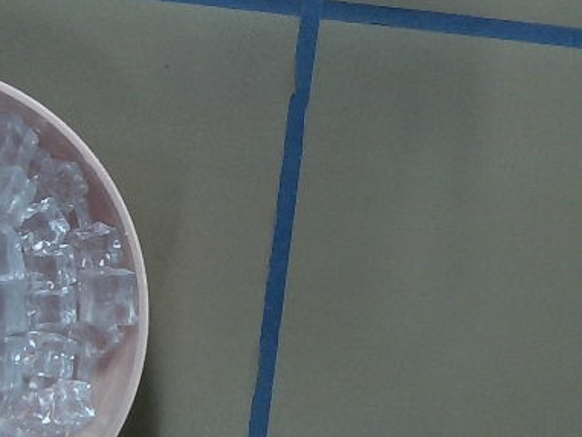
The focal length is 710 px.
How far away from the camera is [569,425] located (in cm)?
38.2

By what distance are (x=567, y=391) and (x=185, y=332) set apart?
20.3cm

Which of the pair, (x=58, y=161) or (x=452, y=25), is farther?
(x=452, y=25)

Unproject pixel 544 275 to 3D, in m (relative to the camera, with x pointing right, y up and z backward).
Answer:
(0.132, -0.030, -0.380)

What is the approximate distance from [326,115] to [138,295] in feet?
0.482

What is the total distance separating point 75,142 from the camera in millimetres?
272

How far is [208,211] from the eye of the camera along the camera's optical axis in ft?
1.219

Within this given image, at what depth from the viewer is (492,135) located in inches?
14.90

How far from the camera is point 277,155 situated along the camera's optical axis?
1.224ft

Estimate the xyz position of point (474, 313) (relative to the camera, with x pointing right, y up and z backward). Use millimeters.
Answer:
(96, -50, -379)

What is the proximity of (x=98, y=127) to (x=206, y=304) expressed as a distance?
0.110 meters

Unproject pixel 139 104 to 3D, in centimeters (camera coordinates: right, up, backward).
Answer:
(-8.0, 6.0, -36.9)

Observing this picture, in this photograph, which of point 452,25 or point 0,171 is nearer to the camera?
point 0,171

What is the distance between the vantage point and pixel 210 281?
37.2 centimetres

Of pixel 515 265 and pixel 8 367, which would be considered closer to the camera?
pixel 8 367

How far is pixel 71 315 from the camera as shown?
31.8 centimetres

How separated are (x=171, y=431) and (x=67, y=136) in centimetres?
17.8

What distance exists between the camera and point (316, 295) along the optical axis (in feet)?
1.229

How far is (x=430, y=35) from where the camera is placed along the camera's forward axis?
0.376 m

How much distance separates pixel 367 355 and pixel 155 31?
0.204m

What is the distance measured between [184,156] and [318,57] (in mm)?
88
